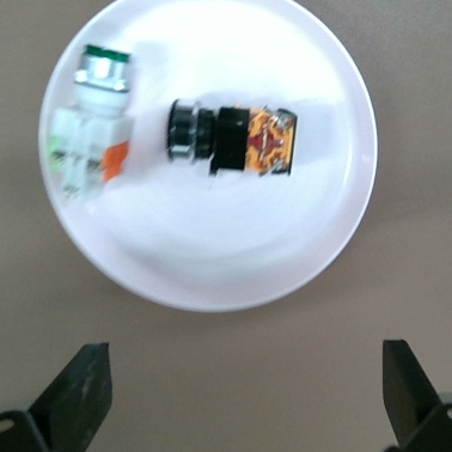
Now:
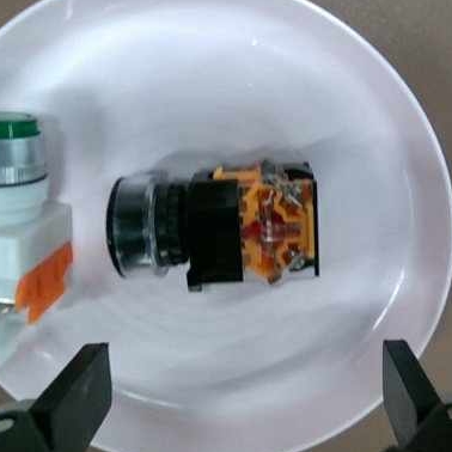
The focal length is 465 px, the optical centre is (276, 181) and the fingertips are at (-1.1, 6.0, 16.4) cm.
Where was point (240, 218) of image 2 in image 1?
[248, 131]
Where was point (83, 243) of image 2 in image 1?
[137, 144]
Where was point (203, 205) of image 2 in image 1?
[227, 120]
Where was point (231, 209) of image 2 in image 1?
[243, 125]
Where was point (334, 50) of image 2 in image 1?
[318, 43]
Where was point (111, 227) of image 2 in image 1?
[171, 126]
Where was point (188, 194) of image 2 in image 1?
[218, 113]
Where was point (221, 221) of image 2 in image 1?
[237, 132]
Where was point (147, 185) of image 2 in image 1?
[194, 106]
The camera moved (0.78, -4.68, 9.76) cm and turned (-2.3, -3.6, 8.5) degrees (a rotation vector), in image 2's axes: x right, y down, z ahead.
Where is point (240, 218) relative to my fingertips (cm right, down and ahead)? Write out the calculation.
Same point in image 1: (248, 131)
Lens distortion: small
With the camera's turn undone = (248, 131) rotated by (2.3, 3.6, -8.5) degrees = (269, 115)
Disparity in y = 115 − 218 = -103 px
Pixels from centre = 115 − 181 = -66 px
Depth = (focal length × move down − pixels from centre × move ahead) ÷ disparity = (465 × (-4.68) − (-66) × 9.76) ÷ (-103) = (-2176.2 − (-644.16)) ÷ (-103) = -1532.04 ÷ (-103) = 14.9 cm
Right of the camera = (x − centre x) × depth ÷ focal length = (240 − 276) × 14.9 ÷ 465 = -1.2 cm
Down from the camera = (y − centre y) × depth ÷ focal length = (218 − 181) × 14.9 ÷ 465 = 1.2 cm
From the fingertips = (right, down, depth) − fingertips = (-1.2, 1.2, 14.9) − (-1.1, 6.0, 16.4) = (-0.1, -4.8, -1.5) cm
Would the fingertips close on that exact spot? no
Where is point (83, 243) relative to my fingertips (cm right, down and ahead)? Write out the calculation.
Same point in image 1: (137, 144)
Lens distortion: small
With the camera's turn undone = (137, 144) rotated by (2.3, 3.6, -8.5) degrees = (163, 145)
Disparity in y = 145 − 243 = -98 px
Pixels from centre = 145 − 181 = -36 px
Depth = (focal length × move down − pixels from centre × move ahead) ÷ disparity = (465 × (-4.68) − (-36) × 9.76) ÷ (-98) = (-2176.2 − (-351.36)) ÷ (-98) = -1824.84 ÷ (-98) = 18.6 cm
Right of the camera = (x − centre x) × depth ÷ focal length = (83 − 276) × 18.6 ÷ 465 = -7.7 cm
Down from the camera = (y − centre y) × depth ÷ focal length = (243 − 181) × 18.6 ÷ 465 = 2.5 cm
From the fingertips = (right, down, depth) − fingertips = (-7.7, 2.5, 18.6) − (-1.1, 6.0, 16.4) = (-6.6, -3.5, 2.2) cm
Would the fingertips close on that exact spot? no
